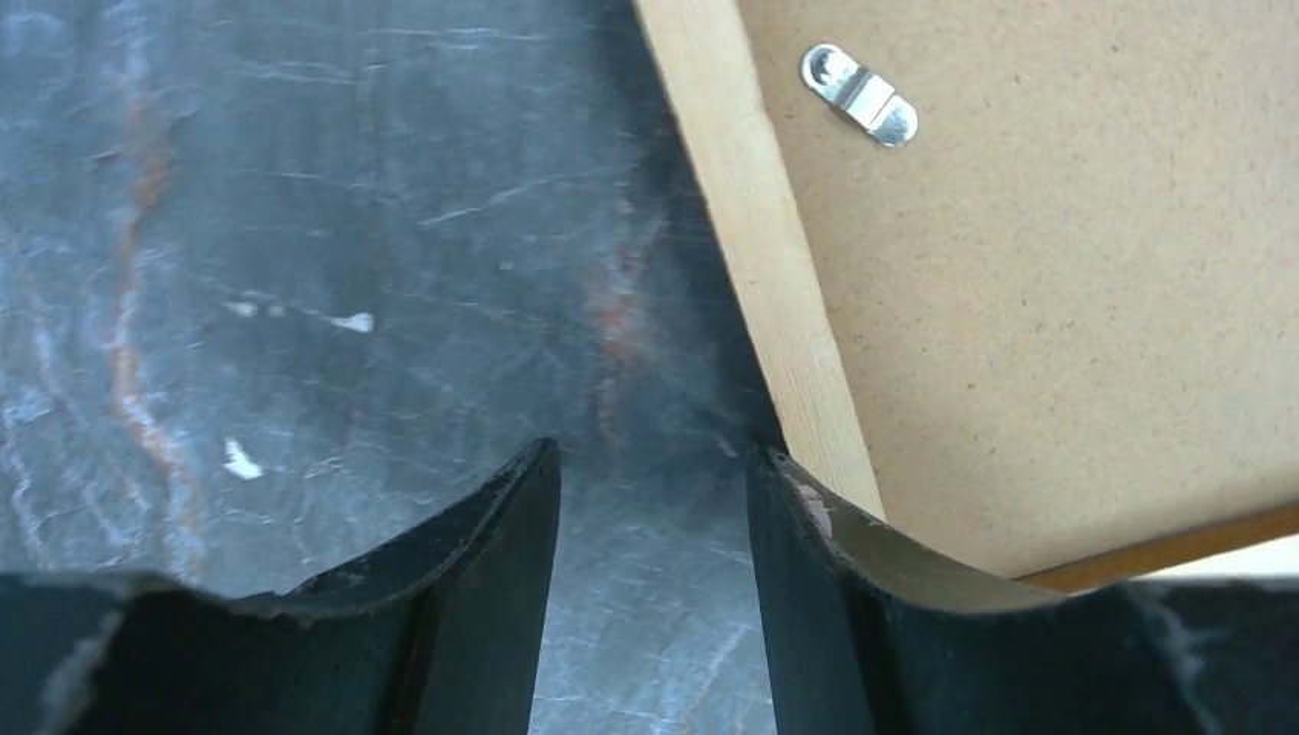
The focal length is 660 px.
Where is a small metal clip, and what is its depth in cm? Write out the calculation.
Position in the image: (841, 80)
Opposite edges: (808, 53), (913, 135)
Span in the image = sqrt((913 - 808)**2 + (135 - 53)**2) = 133 px
Actual span ~ 2.4 cm
Distance = focal length * actual span / span in the image = 660 * 2.4 / 133 = 11.9 cm
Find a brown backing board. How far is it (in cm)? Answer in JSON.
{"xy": [1053, 248], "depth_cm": 12.8}
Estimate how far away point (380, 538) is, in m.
0.16
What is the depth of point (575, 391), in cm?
14.7
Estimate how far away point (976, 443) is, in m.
0.14
